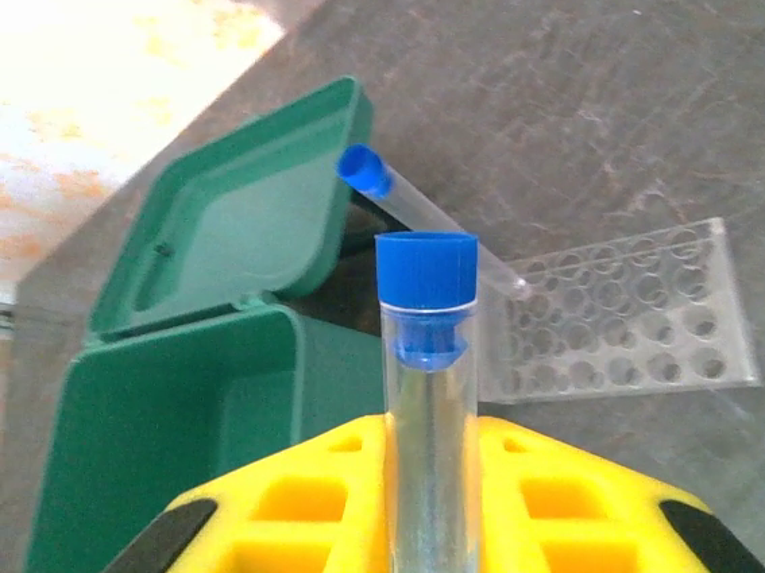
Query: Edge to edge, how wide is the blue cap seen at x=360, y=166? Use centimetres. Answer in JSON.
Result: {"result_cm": 1.6}
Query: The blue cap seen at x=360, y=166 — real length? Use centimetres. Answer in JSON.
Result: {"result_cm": 2.2}
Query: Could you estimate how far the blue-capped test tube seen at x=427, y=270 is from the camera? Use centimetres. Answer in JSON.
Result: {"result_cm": 8.1}
